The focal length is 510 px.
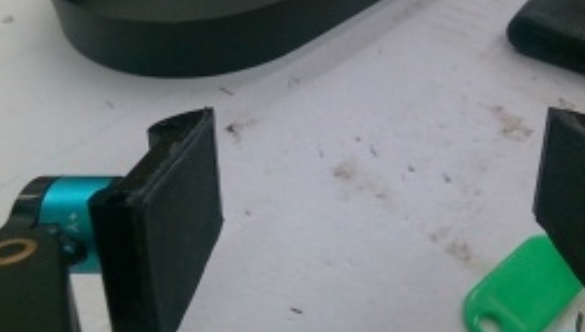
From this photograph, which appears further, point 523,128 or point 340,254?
point 523,128

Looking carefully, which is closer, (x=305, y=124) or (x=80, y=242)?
(x=80, y=242)

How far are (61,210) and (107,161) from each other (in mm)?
127

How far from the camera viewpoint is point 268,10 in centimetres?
22.2

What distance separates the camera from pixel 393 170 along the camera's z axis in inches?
7.54

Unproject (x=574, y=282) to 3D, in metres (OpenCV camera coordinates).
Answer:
(0.089, 0.037, 0.153)

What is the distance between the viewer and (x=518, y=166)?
7.48 inches

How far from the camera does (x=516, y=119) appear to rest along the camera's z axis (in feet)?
0.679

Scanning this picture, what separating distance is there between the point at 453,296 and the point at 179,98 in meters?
0.141

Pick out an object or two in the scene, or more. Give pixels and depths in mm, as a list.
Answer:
- green tag (518,296): 151 mm

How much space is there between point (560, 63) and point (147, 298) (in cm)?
22.3

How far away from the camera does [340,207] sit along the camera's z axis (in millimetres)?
181

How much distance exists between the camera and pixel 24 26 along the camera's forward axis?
0.891 ft

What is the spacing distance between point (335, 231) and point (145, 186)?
10.5cm

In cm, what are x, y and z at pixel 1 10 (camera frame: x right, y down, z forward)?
(-15.9, -8.6, 28.5)

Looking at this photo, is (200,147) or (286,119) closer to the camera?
(200,147)

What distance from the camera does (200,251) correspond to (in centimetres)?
9.8

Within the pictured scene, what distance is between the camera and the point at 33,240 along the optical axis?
7.4 centimetres
